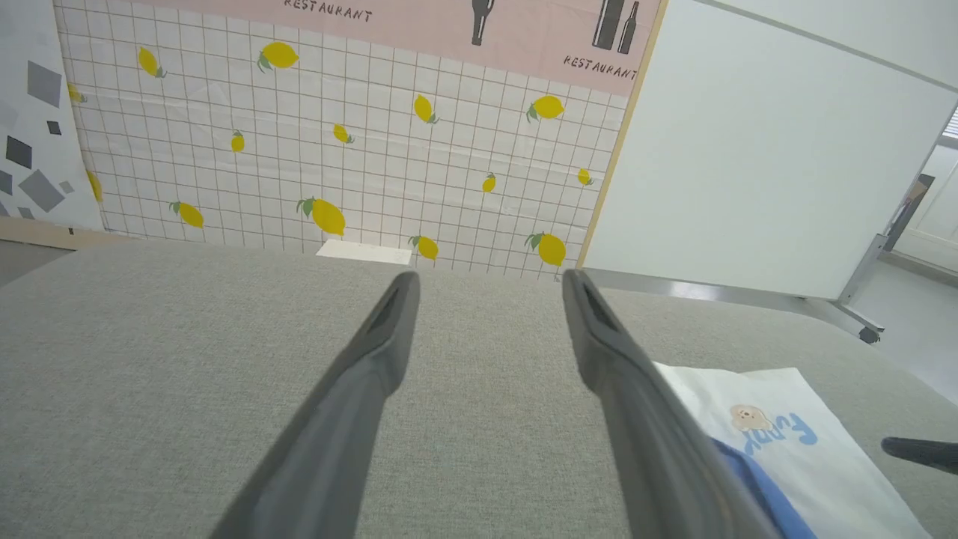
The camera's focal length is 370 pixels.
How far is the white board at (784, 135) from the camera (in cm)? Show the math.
True span ≈ 78.9 cm
Opposite edges: (735, 285), (816, 42)
Apparent span = √((816 - 735)² + (285 - 42)²) = 256 px
Depth = focal length × true span / apparent span = 370 × 78.9 / 256 = 114.0 cm
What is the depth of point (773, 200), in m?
1.190
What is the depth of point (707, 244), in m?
1.251
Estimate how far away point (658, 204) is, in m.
1.172
